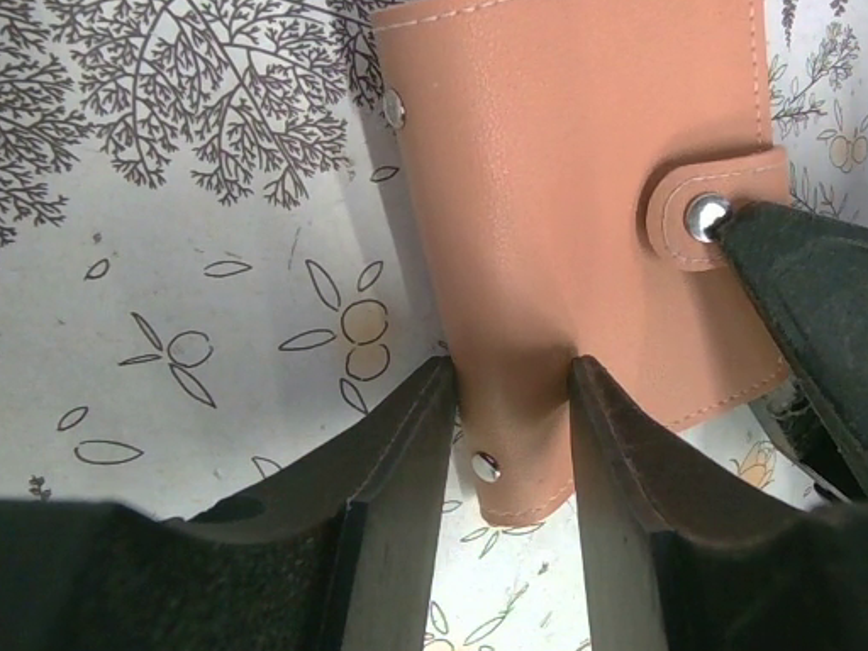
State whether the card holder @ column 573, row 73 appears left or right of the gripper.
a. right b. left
a
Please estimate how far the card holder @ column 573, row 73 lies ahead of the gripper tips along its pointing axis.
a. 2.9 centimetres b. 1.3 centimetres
a
